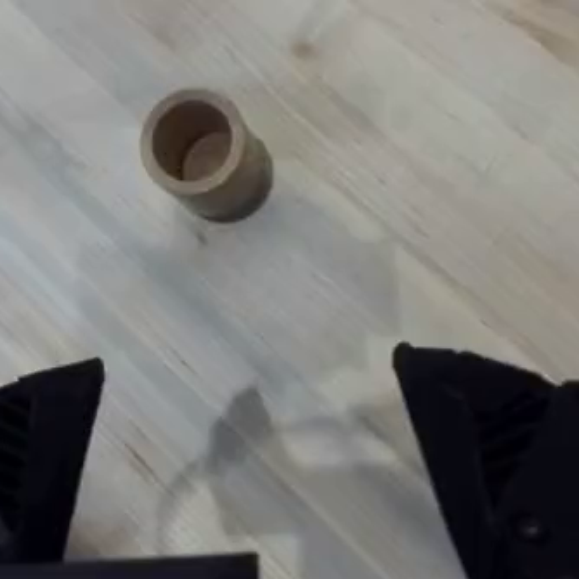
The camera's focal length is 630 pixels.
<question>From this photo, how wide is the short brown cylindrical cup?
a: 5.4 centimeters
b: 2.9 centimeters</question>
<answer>a</answer>
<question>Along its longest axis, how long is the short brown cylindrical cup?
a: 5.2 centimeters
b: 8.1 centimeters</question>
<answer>b</answer>
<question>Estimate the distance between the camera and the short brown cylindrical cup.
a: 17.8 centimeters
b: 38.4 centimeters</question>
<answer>b</answer>
